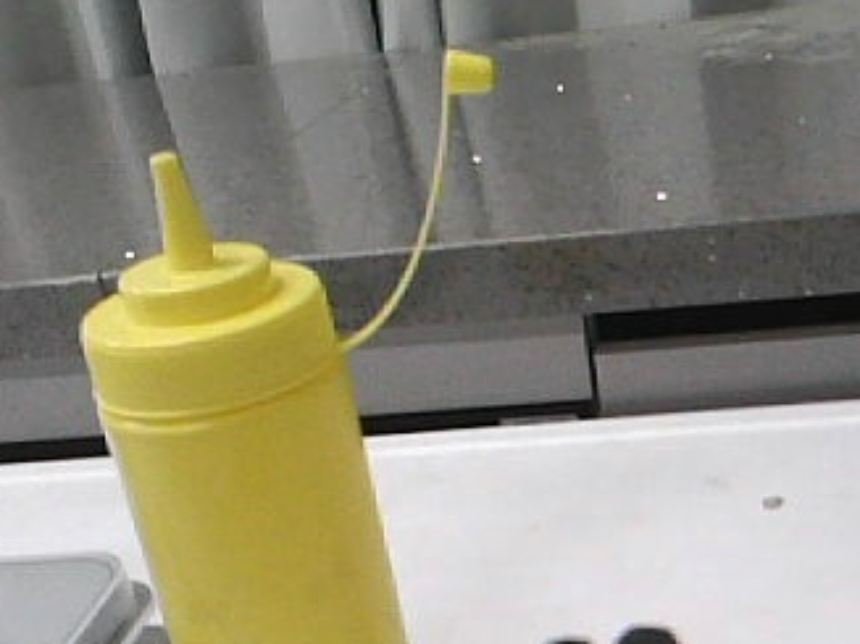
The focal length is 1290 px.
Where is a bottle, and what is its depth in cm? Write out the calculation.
Position in the image: (219, 364)
Endpoints: (140, 534), (366, 463)
Apparent size = √((366 − 140)² + (534 − 463)²) = 237 px
True size ≈ 6.0 cm
Distance from the camera = focal length × true size ÷ apparent size = 1290 × 6.0 ÷ 237 = 32.7 cm
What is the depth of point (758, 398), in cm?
62.0
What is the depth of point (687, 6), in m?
1.15
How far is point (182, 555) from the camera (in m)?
0.33
